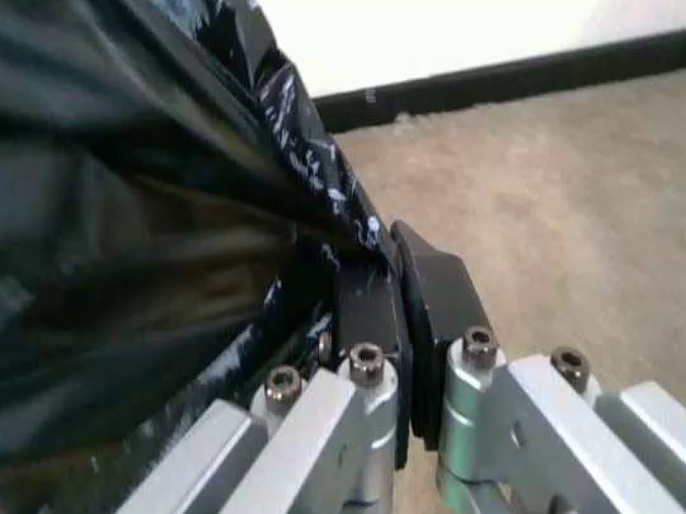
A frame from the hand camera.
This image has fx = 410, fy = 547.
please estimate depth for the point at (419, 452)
0.427 meters
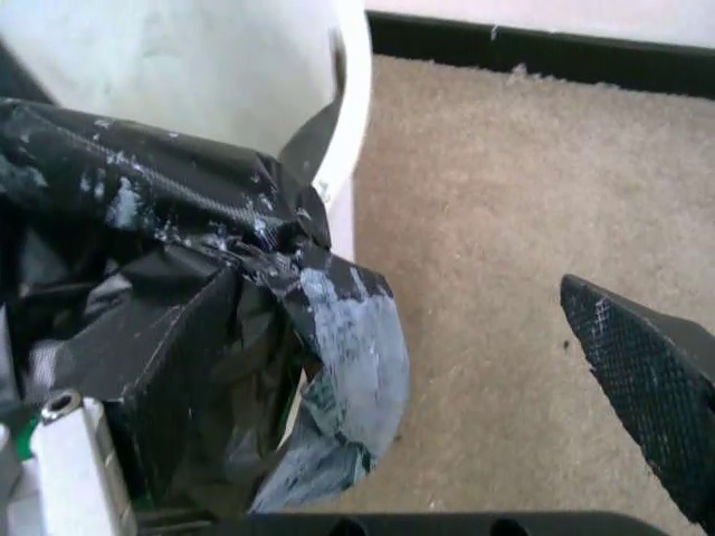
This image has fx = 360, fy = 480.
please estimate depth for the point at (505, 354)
0.385 meters
